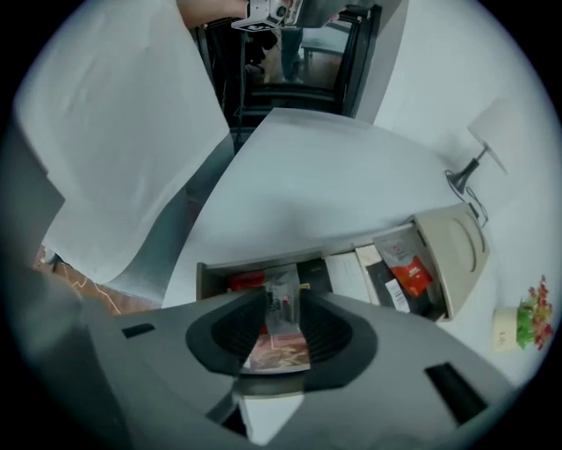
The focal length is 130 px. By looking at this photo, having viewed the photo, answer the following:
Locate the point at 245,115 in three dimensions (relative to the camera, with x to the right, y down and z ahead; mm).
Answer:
(-319, -946, 957)

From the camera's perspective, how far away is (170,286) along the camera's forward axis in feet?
0.415

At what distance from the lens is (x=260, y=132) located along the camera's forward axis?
31.3 centimetres

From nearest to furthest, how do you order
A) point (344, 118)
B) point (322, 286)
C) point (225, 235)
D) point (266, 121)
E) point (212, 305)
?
1. point (212, 305)
2. point (322, 286)
3. point (225, 235)
4. point (266, 121)
5. point (344, 118)

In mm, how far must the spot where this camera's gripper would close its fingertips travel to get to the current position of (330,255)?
62

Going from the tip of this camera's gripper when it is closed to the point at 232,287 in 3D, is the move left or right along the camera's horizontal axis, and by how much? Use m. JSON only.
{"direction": "left", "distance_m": 0.044}

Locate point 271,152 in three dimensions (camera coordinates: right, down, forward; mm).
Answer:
(-21, -148, 259)

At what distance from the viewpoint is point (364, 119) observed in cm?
49.2

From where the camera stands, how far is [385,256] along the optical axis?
0.118m

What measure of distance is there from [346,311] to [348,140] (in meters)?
0.397

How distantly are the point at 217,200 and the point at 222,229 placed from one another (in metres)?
0.054

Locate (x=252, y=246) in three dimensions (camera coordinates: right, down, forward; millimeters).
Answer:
(-36, 29, 158)

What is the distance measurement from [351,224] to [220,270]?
0.564 ft

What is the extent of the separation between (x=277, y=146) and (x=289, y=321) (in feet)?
1.017

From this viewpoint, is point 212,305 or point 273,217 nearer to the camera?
point 212,305

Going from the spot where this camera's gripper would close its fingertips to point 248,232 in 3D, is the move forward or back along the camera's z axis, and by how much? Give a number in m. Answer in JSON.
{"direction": "forward", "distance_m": 0.061}

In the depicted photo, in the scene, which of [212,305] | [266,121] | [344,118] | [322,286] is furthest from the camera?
[344,118]

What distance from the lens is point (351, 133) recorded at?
0.335m

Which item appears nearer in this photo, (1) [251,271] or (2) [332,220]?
(1) [251,271]

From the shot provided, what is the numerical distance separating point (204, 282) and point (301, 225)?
12.9 cm

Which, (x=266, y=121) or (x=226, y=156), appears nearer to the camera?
(x=226, y=156)

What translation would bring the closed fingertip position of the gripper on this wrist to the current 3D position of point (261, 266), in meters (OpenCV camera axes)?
(-0.011, -0.014, 0.007)

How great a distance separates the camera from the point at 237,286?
4.84 inches

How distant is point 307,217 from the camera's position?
0.591ft

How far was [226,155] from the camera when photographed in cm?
26.2

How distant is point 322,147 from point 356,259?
265 millimetres

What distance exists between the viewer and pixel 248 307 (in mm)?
84
